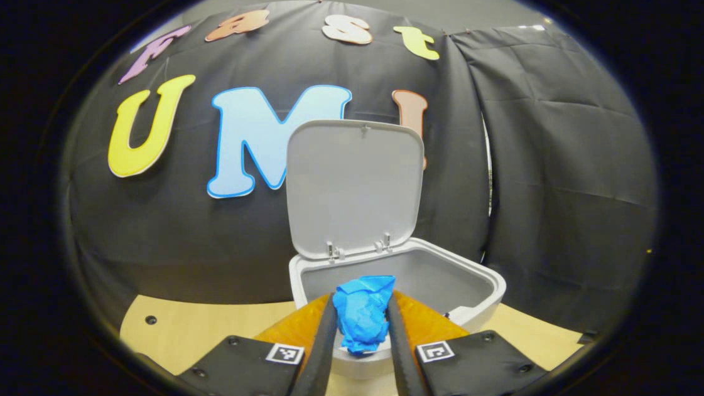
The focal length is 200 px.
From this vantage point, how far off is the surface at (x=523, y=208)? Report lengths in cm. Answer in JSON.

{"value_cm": 56.2}

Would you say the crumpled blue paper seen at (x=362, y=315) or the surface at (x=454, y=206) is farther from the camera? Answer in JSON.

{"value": "surface at (x=454, y=206)"}

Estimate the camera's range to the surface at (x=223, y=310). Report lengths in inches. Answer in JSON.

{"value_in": 15.8}

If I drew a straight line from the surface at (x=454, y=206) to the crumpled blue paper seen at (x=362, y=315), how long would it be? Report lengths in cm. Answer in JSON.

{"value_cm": 70.7}

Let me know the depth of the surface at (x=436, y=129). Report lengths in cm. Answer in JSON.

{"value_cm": 66.1}

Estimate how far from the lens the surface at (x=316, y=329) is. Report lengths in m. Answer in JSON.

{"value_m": 0.088}

